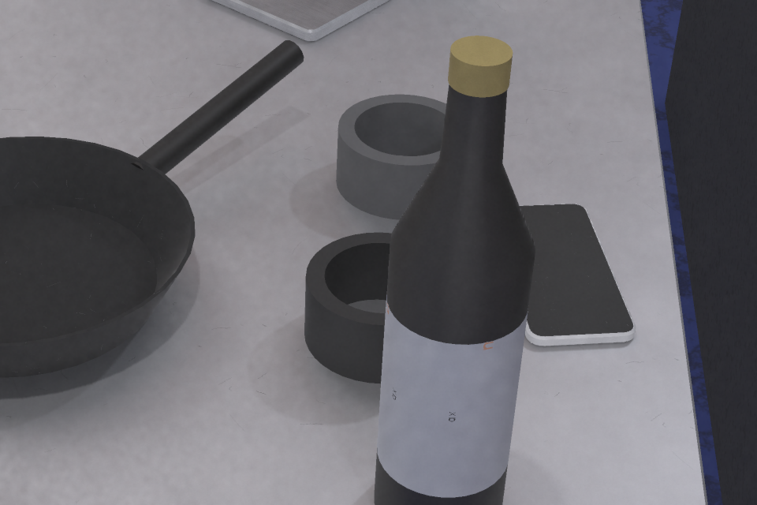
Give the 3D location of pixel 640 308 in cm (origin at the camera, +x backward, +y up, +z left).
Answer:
(-110.0, -3.9, -18.1)

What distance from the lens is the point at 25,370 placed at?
1004 millimetres

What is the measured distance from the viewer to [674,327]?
108.5cm

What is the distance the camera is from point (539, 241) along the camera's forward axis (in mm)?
1146

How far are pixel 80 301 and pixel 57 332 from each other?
1.39 inches

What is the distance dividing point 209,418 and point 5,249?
0.23 metres

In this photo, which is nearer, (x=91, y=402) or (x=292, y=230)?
(x=91, y=402)

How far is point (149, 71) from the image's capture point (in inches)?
52.40

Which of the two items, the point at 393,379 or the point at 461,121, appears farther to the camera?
the point at 393,379

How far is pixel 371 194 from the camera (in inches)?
45.93

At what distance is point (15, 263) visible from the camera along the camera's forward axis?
43.38 inches

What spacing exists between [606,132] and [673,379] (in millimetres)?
303

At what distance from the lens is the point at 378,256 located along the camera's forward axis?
107.3cm

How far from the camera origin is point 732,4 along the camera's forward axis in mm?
2372

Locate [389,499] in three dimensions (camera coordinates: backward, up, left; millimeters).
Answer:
(-909, -141, -6)

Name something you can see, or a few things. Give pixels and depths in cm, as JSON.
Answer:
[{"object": "phone", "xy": [572, 282], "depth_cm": 110.8}, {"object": "bottle", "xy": [456, 304], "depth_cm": 80.7}]

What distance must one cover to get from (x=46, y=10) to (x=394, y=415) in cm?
68.7

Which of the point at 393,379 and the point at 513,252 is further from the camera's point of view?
the point at 393,379
